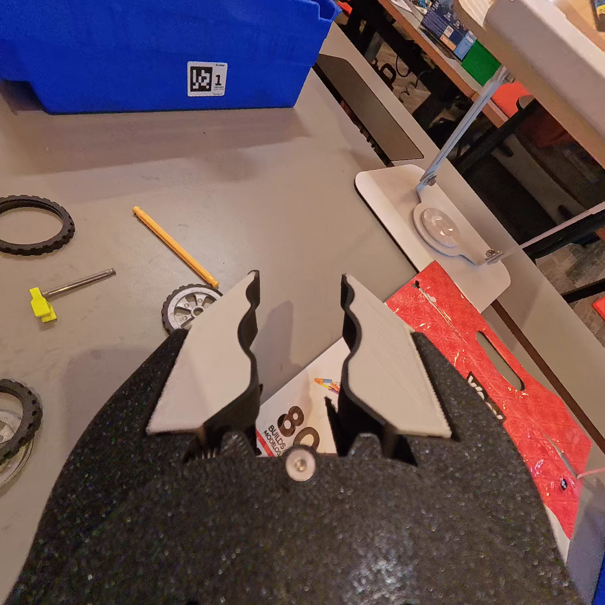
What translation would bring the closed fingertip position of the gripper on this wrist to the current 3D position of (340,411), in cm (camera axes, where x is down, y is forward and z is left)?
(5.1, -6.9, -1.2)

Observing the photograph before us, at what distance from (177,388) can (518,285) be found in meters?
0.455

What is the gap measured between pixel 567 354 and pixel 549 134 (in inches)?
40.53

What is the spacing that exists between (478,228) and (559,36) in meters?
0.245

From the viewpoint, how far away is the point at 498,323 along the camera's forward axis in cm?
30.8

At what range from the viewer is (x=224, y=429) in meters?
0.065

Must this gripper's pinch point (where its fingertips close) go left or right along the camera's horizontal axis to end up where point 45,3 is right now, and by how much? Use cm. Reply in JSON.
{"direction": "left", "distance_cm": 15.8}

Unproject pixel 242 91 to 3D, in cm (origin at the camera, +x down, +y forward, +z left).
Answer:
(-23.4, 28.1, 6.7)

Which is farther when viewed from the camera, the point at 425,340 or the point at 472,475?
the point at 425,340

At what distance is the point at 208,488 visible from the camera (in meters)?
0.048

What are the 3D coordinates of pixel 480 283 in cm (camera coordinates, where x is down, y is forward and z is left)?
(-2.4, 32.4, -22.8)

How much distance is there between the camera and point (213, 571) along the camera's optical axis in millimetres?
39

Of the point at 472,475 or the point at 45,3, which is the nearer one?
the point at 472,475

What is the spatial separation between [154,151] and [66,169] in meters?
0.069

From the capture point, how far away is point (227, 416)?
0.216 ft

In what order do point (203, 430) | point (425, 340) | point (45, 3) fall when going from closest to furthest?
point (203, 430) < point (425, 340) < point (45, 3)

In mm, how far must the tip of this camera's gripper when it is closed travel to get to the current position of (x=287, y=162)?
203

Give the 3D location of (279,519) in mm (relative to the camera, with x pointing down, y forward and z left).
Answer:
(38, 44, 4)

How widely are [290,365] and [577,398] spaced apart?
0.360 m

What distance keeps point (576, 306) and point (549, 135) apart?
2066 millimetres

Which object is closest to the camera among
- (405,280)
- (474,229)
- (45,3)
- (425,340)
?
(425,340)

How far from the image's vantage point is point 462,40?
4.352 ft

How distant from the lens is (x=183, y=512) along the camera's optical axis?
4.5cm

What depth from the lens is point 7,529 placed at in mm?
113

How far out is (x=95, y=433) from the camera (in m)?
0.061

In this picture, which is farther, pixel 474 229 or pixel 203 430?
pixel 474 229

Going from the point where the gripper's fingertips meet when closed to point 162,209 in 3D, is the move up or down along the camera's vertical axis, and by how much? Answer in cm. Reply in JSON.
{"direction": "up", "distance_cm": 6.2}
